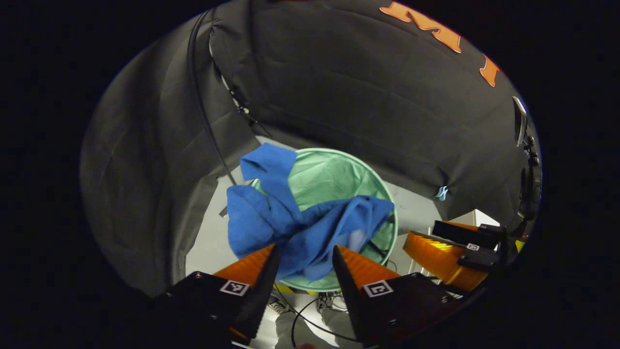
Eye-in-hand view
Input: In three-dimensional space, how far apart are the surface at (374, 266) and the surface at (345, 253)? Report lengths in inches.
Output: 1.3
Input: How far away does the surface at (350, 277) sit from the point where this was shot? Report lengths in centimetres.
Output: 8.6
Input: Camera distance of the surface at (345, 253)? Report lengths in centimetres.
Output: 12.5
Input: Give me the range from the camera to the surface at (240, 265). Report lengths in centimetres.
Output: 9.8
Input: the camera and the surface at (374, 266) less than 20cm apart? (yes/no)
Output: yes
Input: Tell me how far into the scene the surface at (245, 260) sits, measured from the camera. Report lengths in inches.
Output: 4.2
